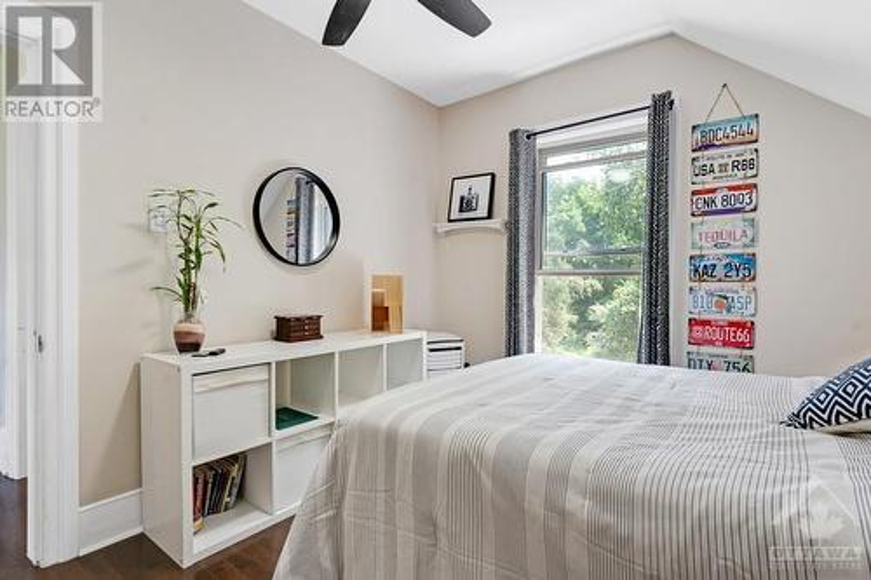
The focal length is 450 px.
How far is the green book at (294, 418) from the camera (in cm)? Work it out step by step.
Endpoints: (275, 427), (317, 416)
Actual size ≈ 21.9 cm
Apparent size = √((317 − 275)² + (427 − 416)²) = 43 px
Distance = focal length × actual size ÷ apparent size = 450 × 21.9 ÷ 43 = 229.2 cm
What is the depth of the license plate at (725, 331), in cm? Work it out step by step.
Endpoints: (687, 332), (755, 334)
Actual size ≈ 35.9 cm
Apparent size = √((755 − 687)² + (334 − 332)²) = 68 px
Distance = focal length × actual size ÷ apparent size = 450 × 35.9 ÷ 68 = 237.6 cm
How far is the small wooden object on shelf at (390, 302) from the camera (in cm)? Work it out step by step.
Endpoints: (387, 274), (387, 332)
Actual size ≈ 36.4 cm
Apparent size = 332 − 274 = 58 px
Distance = focal length × actual size ÷ apparent size = 450 × 36.4 ÷ 58 = 282.4 cm
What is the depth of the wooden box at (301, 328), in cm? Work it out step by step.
Endpoints: (274, 329), (321, 327)
Actual size ≈ 25.1 cm
Apparent size = √((321 − 274)² + (329 − 327)²) = 47 px
Distance = focal length × actual size ÷ apparent size = 450 × 25.1 ÷ 47 = 240.3 cm
